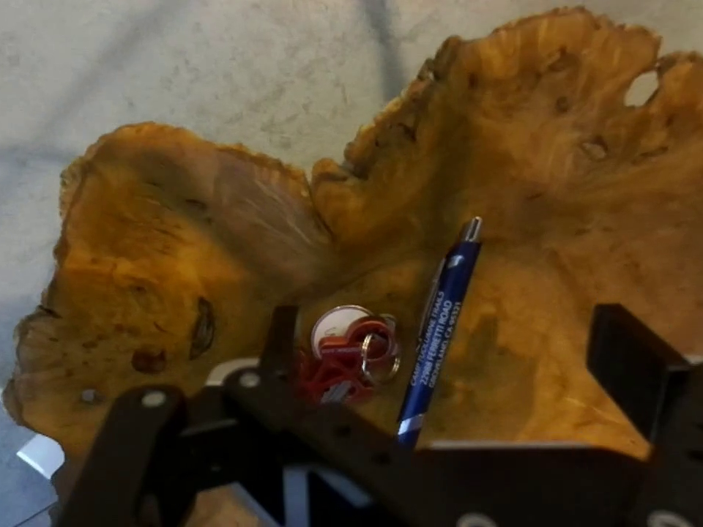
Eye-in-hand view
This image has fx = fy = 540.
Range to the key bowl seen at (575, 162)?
7.4 inches
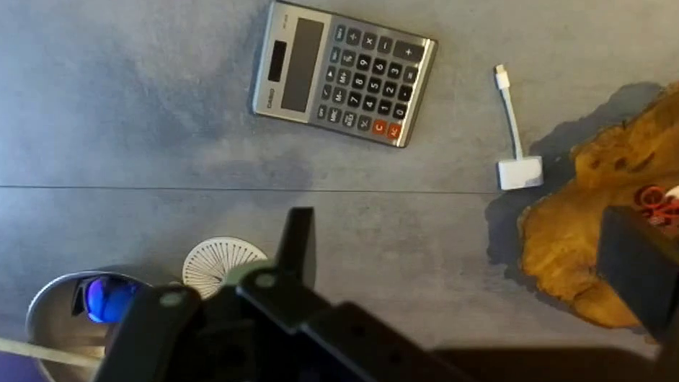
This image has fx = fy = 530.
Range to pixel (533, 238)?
18.5 inches
